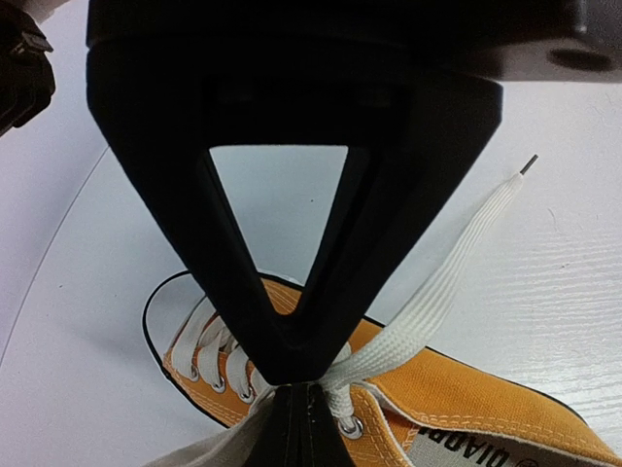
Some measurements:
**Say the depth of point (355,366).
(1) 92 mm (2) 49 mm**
1

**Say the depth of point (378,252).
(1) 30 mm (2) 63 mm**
2

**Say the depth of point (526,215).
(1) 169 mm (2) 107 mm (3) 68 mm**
1

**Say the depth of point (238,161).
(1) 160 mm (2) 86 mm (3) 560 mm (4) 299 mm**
4

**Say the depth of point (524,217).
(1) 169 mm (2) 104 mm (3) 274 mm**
1

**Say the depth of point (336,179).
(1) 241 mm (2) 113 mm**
1

